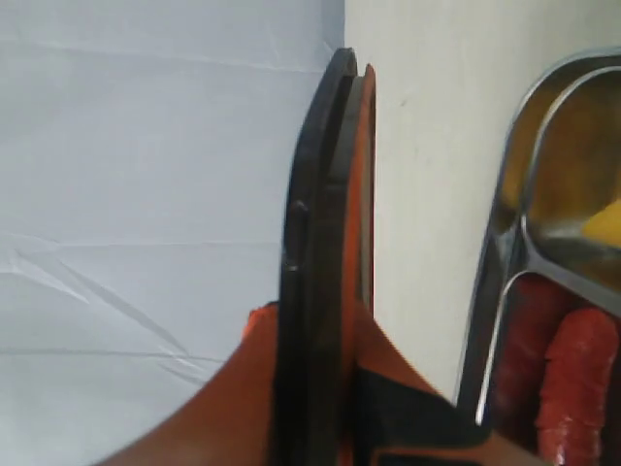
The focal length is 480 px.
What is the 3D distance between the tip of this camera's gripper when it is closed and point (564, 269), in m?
0.134

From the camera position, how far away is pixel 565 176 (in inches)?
8.74

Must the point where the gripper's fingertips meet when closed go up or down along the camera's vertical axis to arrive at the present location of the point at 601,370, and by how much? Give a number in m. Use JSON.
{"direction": "down", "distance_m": 0.041}

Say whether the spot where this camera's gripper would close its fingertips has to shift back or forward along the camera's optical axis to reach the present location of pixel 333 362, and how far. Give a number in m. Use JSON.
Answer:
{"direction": "back", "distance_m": 0.043}

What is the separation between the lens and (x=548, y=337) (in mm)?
233

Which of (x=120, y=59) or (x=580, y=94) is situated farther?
(x=120, y=59)

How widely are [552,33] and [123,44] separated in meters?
0.527

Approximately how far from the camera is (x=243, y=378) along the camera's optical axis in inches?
3.20

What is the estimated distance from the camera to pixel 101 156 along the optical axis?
60.9cm

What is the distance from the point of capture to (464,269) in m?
0.347

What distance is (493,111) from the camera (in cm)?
32.7

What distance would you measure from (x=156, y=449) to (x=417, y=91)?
1.373 ft

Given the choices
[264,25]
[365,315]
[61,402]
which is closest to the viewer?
[365,315]

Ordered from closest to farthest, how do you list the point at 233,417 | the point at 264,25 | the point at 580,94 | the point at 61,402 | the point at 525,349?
the point at 233,417
the point at 580,94
the point at 525,349
the point at 61,402
the point at 264,25

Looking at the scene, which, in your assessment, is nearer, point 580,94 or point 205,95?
point 580,94

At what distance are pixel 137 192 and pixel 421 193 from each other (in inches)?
14.84

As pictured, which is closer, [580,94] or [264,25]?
[580,94]

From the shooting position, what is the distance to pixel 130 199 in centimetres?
61.5

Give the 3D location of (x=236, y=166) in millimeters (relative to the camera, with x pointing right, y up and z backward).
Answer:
(-100, 61, -653)

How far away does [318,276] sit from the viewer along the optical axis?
0.078 metres

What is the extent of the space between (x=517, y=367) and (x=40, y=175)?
0.570 m

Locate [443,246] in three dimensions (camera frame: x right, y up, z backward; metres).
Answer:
(0.106, -0.027, -0.376)

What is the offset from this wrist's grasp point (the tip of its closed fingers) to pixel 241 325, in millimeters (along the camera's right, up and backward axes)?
(-93, -121, -521)

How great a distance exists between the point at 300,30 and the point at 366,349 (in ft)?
2.192

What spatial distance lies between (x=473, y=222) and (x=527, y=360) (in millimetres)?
124

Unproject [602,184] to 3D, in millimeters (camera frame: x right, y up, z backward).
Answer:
(133, 12, -219)

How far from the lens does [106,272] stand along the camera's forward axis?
1.975 ft
